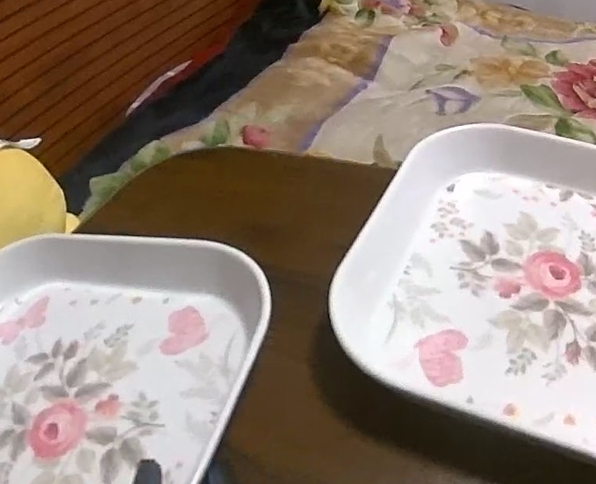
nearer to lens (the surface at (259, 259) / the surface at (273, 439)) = surface at (273, 439)
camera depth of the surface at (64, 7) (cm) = 74.2
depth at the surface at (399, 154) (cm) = 77.1
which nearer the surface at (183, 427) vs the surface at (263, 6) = surface at (183, 427)
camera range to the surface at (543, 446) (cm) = 15.0
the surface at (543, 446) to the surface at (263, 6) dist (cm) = 105.2
